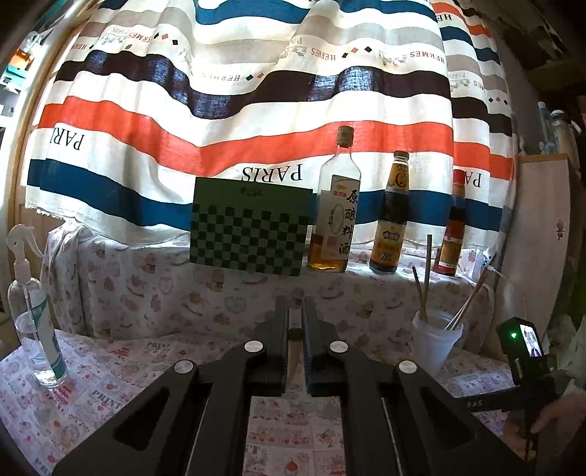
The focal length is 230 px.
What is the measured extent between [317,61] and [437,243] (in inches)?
17.15

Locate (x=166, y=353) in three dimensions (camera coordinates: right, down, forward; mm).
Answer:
(-204, 178, 297)

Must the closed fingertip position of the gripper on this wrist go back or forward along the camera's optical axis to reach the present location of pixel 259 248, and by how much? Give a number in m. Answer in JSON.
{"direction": "forward", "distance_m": 0.200}

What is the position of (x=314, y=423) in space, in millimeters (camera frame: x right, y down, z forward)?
(29, 220, 212)

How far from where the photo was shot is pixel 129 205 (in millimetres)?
334

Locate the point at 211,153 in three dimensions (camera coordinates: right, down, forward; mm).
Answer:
(-149, -169, 378)

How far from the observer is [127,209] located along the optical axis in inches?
13.14

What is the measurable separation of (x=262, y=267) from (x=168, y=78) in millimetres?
401

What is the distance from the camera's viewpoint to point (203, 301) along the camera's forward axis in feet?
1.17

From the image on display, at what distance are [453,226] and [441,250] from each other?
0.214ft

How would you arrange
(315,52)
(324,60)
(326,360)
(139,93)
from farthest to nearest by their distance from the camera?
(324,60) → (315,52) → (139,93) → (326,360)

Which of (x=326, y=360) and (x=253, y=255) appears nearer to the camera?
(x=326, y=360)

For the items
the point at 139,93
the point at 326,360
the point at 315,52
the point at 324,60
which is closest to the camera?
the point at 326,360

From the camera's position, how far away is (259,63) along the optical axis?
0.36 metres

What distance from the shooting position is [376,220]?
43.7cm

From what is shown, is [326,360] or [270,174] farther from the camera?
[270,174]

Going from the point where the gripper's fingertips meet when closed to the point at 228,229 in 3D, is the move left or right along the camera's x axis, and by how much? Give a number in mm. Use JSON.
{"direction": "left", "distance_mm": 92}

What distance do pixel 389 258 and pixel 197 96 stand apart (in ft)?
1.69

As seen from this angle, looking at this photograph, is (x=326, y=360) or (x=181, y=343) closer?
(x=326, y=360)

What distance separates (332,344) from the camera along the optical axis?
7.5 centimetres

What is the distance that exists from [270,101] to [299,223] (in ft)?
0.75

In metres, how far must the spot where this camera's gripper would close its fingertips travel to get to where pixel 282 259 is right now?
0.21

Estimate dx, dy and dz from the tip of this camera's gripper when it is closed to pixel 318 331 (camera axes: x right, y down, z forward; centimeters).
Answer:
(1.1, 0.0, -4.5)

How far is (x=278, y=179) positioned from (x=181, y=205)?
192mm

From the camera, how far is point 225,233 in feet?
1.05

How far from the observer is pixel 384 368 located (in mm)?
64

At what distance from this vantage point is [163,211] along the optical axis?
0.36 m
